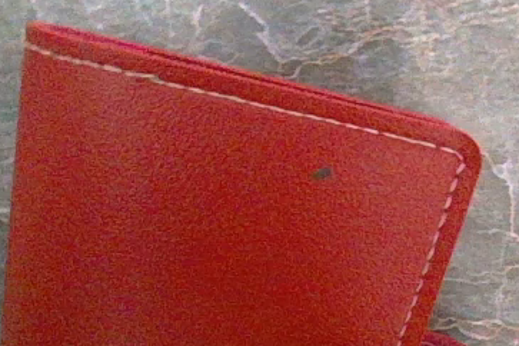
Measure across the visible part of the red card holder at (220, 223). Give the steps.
Real span ≈ 7.2 cm
Opposite edges: (6, 293), (427, 324)
Span in the image = √((427 − 6)² + (324 − 293)²) = 422 px
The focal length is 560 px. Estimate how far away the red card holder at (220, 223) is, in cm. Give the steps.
Distance = focal length × real span ÷ span in the image = 560 × 7.2 ÷ 422 = 9.6 cm
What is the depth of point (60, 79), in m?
0.081
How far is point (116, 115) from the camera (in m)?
0.082
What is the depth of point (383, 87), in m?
0.100
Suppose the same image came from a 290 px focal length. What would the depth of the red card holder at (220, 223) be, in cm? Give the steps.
Distance = focal length × real span ÷ span in the image = 290 × 7.2 ÷ 422 = 4.9 cm
